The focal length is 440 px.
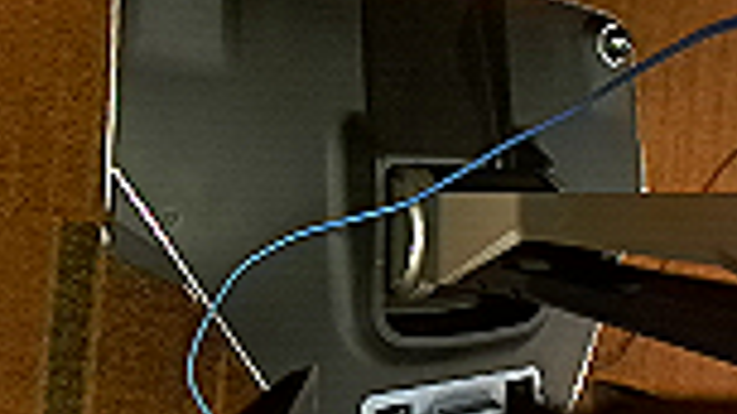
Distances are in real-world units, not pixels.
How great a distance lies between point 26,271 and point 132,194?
0.356 meters

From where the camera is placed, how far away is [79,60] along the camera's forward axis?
60.5cm

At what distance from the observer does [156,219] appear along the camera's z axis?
14.72 inches

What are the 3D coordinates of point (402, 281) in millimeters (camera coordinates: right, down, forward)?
(28, 63, 368)

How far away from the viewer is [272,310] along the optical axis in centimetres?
38.9

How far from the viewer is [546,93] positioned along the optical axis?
1.759ft

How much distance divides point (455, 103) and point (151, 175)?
0.335 m

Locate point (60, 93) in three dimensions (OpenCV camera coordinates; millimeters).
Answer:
(-415, -153, 599)

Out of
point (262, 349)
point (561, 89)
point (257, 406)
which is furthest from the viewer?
point (561, 89)

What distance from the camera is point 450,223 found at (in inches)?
13.02

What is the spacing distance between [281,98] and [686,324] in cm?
35.4

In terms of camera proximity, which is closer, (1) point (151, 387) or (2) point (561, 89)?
(2) point (561, 89)

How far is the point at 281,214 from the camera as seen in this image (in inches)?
15.81

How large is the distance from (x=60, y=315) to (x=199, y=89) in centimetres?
42.1

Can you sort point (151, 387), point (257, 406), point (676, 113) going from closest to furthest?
1. point (257, 406)
2. point (151, 387)
3. point (676, 113)

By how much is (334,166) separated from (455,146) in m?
0.161

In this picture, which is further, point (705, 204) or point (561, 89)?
point (561, 89)

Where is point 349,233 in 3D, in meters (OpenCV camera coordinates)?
(-0.018, 0.024, 0.404)

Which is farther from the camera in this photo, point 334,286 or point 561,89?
point 561,89

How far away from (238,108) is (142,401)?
0.483 metres

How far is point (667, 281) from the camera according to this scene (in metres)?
0.230

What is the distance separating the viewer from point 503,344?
0.466 metres

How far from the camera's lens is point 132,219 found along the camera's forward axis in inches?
14.58
